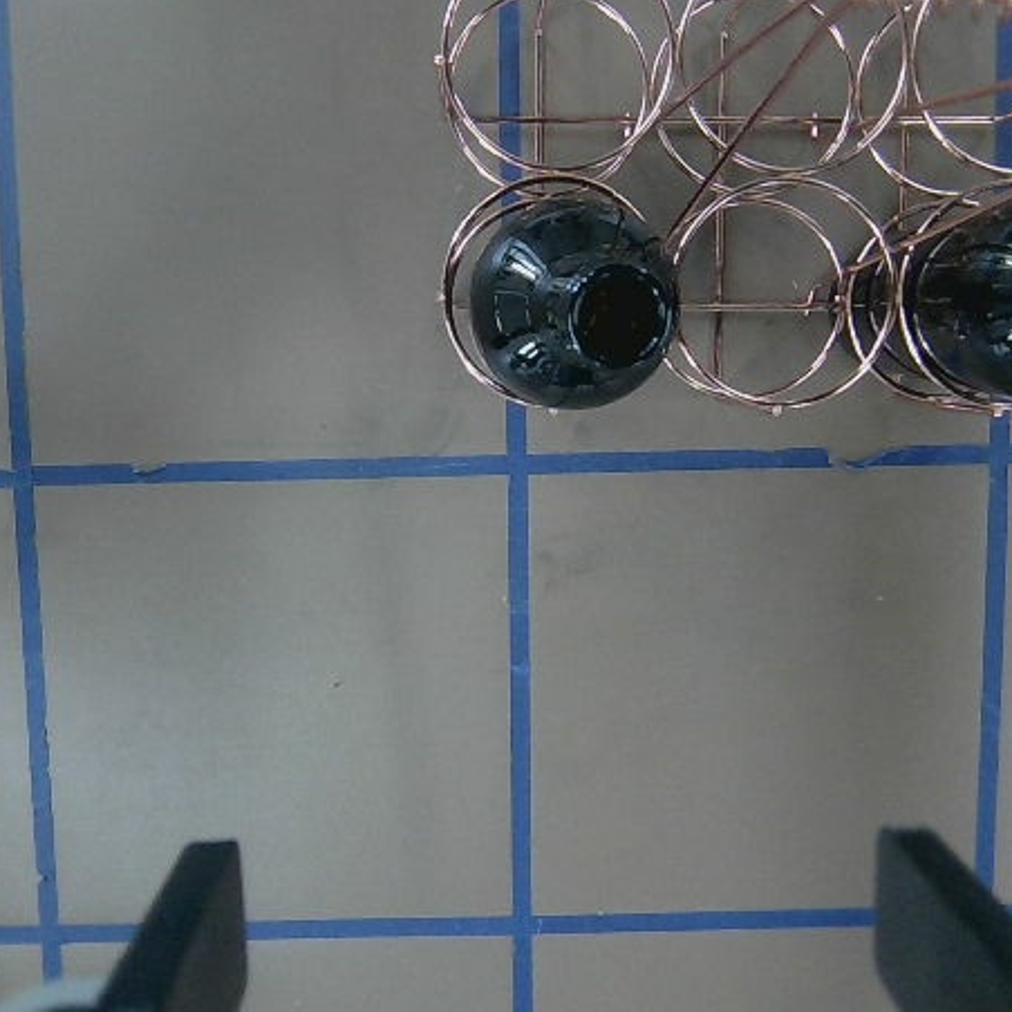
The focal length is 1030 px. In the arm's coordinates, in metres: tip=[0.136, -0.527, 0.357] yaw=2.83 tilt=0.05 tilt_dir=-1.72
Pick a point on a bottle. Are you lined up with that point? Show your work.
Bottle: at (572, 283)
Where the gripper would land: (508, 562)
Error right in the picture ≈ 0.013 m
Error up in the picture ≈ 0.102 m
Picture right, in the arm's axes = (cos(yaw), sin(yaw)) = (cos(2.83), sin(2.83)) = (-0.952, 0.307)
Picture up, in the arm's axes = (-sin(yaw), cos(yaw)) = (-0.307, -0.952)
Move = error right × picture right + error up × picture up = 0.013 × (-0.952, 0.307) + 0.102 × (-0.307, -0.952) = (-0.044, -0.093) m
Target = tip + move = (0.136, -0.527) + (-0.044, -0.093) = (0.092, -0.620) m
Distance to move = √((-0.044)² + (-0.093)²) = 0.103 m
Lined up (within 0.02 m)? 0.103 ≥ 0.02, so no
